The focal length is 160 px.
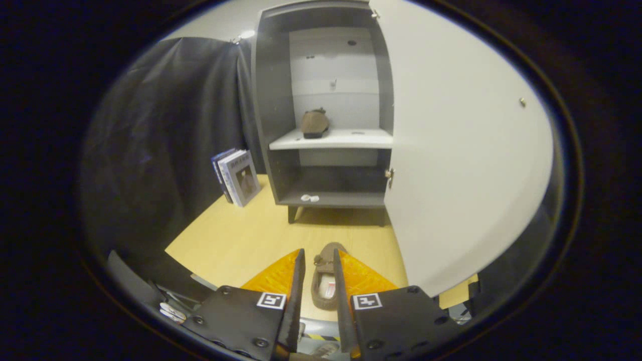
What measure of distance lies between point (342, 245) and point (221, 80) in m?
1.179

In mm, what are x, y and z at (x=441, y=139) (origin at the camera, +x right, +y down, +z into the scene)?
(160, -76, 176)

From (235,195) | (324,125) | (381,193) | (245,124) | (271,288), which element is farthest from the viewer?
(245,124)

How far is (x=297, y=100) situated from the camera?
1.847ft

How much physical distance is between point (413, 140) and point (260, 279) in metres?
0.325

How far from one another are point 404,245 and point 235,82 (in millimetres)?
1221

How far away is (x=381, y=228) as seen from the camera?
544 mm

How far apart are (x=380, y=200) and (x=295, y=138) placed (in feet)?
1.097

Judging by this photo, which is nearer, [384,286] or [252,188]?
[384,286]

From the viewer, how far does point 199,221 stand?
0.576 meters

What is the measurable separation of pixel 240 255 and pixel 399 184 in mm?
535

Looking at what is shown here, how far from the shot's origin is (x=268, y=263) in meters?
0.433

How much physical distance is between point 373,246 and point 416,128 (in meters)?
0.411

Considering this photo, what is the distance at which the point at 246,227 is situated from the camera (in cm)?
56.5

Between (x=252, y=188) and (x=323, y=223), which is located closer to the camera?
(x=323, y=223)

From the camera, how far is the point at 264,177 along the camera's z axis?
3.006 ft

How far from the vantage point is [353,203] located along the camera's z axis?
48.4cm

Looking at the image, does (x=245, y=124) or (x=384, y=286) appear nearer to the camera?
(x=384, y=286)

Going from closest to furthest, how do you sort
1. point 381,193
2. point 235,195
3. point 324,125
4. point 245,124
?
point 324,125 → point 381,193 → point 235,195 → point 245,124

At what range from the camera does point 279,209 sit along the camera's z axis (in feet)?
2.180

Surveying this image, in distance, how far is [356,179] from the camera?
0.616 m

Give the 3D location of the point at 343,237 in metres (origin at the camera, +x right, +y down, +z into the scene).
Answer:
(0.059, 0.193, 0.524)

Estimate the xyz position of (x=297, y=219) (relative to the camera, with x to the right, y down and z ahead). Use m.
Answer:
(-0.105, 0.142, 0.606)
